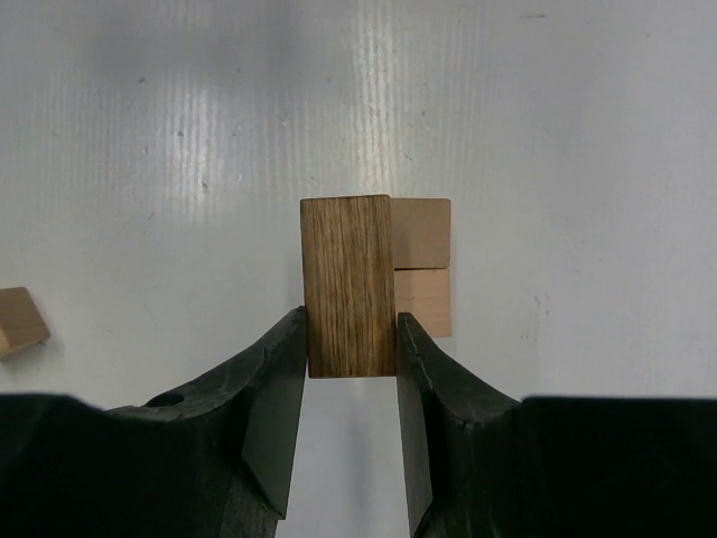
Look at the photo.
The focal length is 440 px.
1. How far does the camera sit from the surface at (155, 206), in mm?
235 millimeters
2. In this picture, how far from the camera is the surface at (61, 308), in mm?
232 millimeters
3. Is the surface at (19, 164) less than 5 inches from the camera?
nope
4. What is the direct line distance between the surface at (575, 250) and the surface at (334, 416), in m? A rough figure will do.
0.17 meters
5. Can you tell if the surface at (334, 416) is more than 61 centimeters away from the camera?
nope
